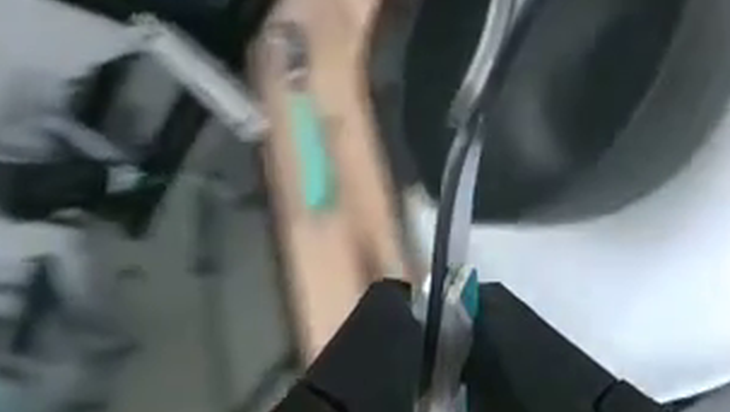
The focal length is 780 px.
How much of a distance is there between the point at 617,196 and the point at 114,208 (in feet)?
2.31

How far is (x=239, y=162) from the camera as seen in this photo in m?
0.72

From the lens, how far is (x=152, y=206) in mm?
901

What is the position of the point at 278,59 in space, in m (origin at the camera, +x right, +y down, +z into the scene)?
(-0.077, -0.131, 0.696)

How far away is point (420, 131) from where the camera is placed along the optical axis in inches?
17.63

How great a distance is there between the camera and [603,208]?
0.32 metres

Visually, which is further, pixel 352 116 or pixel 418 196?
pixel 352 116

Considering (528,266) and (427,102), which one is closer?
(528,266)

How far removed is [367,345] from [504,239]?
0.29 metres

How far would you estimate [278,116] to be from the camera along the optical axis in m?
0.66

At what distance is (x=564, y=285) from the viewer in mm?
331

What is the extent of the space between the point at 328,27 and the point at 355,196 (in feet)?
0.55

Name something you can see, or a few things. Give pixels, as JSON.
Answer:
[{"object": "fork", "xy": [483, 75]}]

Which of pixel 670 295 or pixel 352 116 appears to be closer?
pixel 670 295

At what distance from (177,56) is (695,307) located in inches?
20.55

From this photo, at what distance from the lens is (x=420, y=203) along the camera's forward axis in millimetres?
443

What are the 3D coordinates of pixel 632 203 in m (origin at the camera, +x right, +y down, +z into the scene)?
(0.107, -0.001, 0.312)

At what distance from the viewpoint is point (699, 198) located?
0.28m
